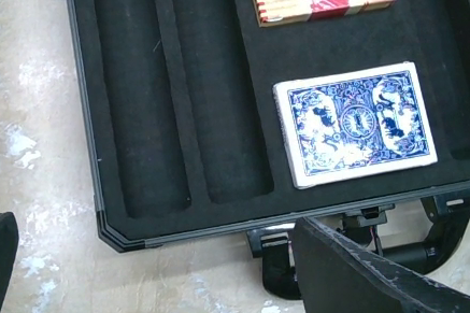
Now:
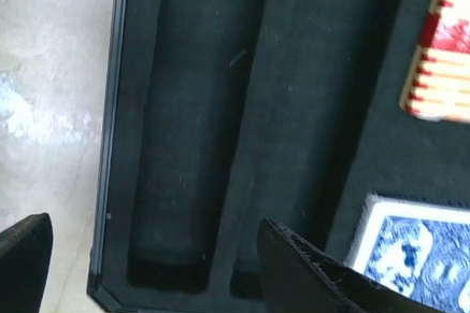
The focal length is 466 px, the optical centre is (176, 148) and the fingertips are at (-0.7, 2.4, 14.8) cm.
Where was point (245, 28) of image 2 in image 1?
[154, 28]
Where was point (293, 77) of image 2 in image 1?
[195, 47]
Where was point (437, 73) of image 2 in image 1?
out of view
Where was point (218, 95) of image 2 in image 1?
[153, 71]
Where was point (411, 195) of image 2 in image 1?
[301, 77]
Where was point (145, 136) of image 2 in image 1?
[113, 116]
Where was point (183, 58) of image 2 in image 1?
[123, 57]
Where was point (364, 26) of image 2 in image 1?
[223, 3]
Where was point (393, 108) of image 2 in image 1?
[255, 27]
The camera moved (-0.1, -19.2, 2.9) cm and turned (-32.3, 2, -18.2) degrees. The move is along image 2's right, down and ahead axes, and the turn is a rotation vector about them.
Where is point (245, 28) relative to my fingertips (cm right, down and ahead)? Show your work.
In image 1: (154, 28)
Lens distortion: small
With the camera's turn undone = (154, 28) rotated by (32.3, -2, 18.2) degrees = (234, -346)
Disparity in y = -346 - 28 = -374 px
Pixels from centre = -346 - 148 = -494 px
Depth = (focal length · move down - pixels from centre · move ahead) / disparity = (466 · (-19.2) - (-494) · 2.9) / (-374) = (-8947.2 - (-1432.6)) / (-374) = -7514.6 / (-374) = 20.1 cm
Right of the camera = (x - centre x) · depth / focal length = (245 - 176) · 20.1 / 466 = 3.0 cm
Down from the camera = (y - centre y) · depth / focal length = (28 - 148) · 20.1 / 466 = -5.2 cm
Offset = (right, down, depth) - fingertips = (3.0, -5.2, 20.1) - (-0.7, 2.4, 14.8) = (3.7, -7.6, 5.3) cm
Between the fingers? no
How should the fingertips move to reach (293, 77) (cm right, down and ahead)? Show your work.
In image 1: (195, 47)
Lens distortion: small
With the camera's turn undone = (195, 47) rotated by (32.3, -2, 18.2) degrees = (276, -289)
Disparity in y = -289 - 77 = -366 px
Pixels from centre = -289 - 148 = -437 px
Depth = (focal length · move down - pixels from centre · move ahead) / disparity = (466 · (-19.2) - (-437) · 2.9) / (-366) = (-8947.2 - (-1267.3)) / (-366) = -7679.9 / (-366) = 21.0 cm
Right of the camera = (x - centre x) · depth / focal length = (293 - 176) · 21.0 / 466 = 5.3 cm
Down from the camera = (y - centre y) · depth / focal length = (77 - 148) · 21.0 / 466 = -3.2 cm
Offset = (right, down, depth) - fingertips = (5.3, -3.2, 21.0) - (-0.7, 2.4, 14.8) = (6.0, -5.6, 6.2) cm
Between the fingers? no
